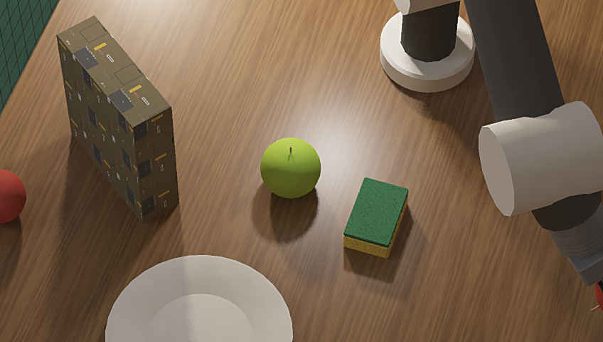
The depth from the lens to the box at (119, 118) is 228 cm.
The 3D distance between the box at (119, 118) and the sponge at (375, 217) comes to 35 cm.
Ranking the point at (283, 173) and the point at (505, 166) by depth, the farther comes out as the point at (283, 173).
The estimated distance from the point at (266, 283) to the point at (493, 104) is 48 cm.
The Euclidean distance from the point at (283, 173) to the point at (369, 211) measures 12 cm.
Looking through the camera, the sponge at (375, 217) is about 240 cm away.
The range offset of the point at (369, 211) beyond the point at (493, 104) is 40 cm.
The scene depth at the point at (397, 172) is 247 cm.
